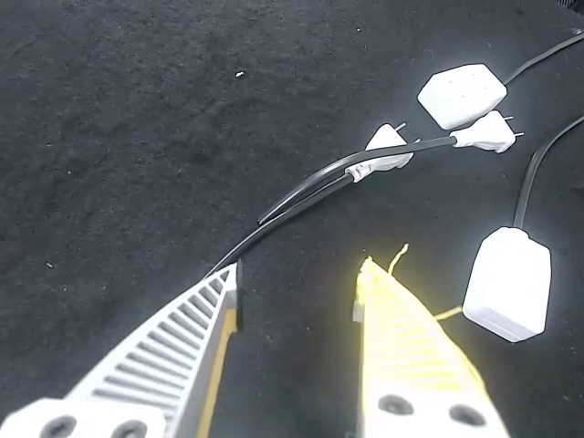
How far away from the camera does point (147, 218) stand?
190mm

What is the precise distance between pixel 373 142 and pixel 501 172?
8.6 cm

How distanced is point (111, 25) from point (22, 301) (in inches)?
6.38

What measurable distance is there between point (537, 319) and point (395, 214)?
7.7 centimetres

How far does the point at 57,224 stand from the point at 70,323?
45mm

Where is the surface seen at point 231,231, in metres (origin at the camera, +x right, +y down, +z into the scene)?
(-0.023, 0.009, 0.194)

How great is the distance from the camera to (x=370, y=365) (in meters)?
0.090

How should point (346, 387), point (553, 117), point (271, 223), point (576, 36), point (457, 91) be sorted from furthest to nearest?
1. point (576, 36)
2. point (553, 117)
3. point (457, 91)
4. point (271, 223)
5. point (346, 387)

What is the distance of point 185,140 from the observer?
0.696 feet

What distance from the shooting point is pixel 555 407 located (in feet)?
0.607

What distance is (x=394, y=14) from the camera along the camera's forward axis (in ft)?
0.954

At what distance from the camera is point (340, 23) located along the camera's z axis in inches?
10.82

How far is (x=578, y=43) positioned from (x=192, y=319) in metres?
0.377

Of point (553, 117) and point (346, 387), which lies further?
point (553, 117)

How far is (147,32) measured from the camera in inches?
9.53

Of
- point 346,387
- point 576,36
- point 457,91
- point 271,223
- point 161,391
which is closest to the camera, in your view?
point 161,391

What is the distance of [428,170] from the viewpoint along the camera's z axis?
234 mm

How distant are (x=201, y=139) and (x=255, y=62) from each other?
0.065 m

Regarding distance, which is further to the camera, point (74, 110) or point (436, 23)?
point (436, 23)

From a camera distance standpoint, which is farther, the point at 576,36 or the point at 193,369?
the point at 576,36

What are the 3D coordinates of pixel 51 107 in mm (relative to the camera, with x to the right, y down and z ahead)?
(-115, -53, 209)

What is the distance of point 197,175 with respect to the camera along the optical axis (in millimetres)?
204

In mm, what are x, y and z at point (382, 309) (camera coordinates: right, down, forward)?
(27, 25, 109)
